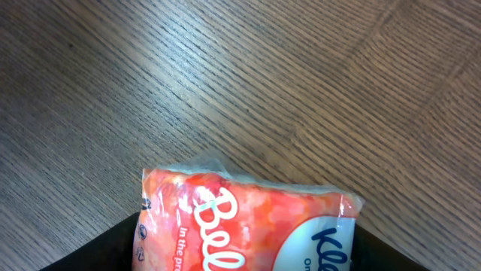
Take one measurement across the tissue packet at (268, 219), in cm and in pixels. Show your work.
Physical size ≈ 6.6 cm
Opposite edges: (138, 219), (355, 219)
Size in pixels = 355 - 138 = 217 px
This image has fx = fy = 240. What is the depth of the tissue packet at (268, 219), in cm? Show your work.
Depth = focal length × physical size / size in pixels = 240 × 6.6 / 217 = 7.3 cm
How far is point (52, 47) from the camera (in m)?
0.122
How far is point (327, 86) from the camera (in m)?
0.109
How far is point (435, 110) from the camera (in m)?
0.103
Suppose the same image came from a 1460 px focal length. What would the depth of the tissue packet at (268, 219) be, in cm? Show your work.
Depth = focal length × physical size / size in pixels = 1460 × 6.6 / 217 = 44.4 cm
